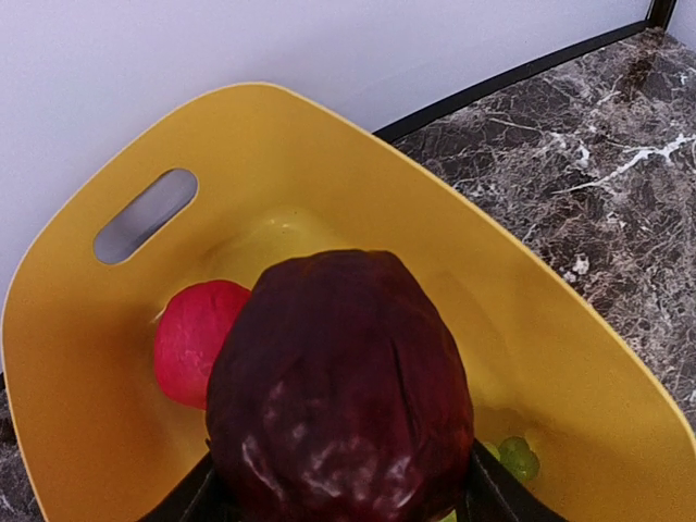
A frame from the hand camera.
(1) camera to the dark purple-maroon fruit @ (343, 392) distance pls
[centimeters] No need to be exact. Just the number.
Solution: 7
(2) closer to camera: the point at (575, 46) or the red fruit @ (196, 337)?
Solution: red fruit @ (196, 337)
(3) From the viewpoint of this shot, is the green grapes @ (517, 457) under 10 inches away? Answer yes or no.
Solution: Yes.
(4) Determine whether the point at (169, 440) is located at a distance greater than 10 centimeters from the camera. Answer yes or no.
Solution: Yes.
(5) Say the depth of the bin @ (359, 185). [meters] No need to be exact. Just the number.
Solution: 0.18
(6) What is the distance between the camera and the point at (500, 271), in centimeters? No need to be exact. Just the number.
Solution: 13
